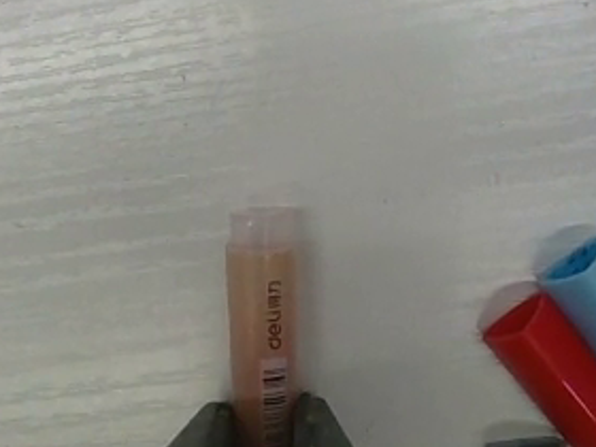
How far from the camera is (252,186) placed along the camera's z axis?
0.141 m

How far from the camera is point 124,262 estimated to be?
0.145 meters

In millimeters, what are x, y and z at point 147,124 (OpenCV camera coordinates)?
(-25, -16, 141)

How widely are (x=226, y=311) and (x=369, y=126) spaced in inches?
1.55

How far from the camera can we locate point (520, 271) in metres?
0.140

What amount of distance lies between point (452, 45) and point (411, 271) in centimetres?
3.7

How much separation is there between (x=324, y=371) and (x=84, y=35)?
0.225ft

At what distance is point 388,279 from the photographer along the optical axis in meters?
0.142

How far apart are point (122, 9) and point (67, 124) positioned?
0.021 meters

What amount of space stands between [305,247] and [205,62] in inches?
1.34

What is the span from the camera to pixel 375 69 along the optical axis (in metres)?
0.137

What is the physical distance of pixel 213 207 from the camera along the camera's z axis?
0.142 m

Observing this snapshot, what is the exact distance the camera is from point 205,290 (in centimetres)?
14.5

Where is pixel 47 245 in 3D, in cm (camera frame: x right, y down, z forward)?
(-4.3, 0.4, 14.6)

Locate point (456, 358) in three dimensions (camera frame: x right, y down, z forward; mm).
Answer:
(27, 23, 143)

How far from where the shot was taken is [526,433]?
0.145 meters

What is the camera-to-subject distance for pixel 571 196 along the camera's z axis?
5.42 inches

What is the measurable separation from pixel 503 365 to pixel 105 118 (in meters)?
0.078
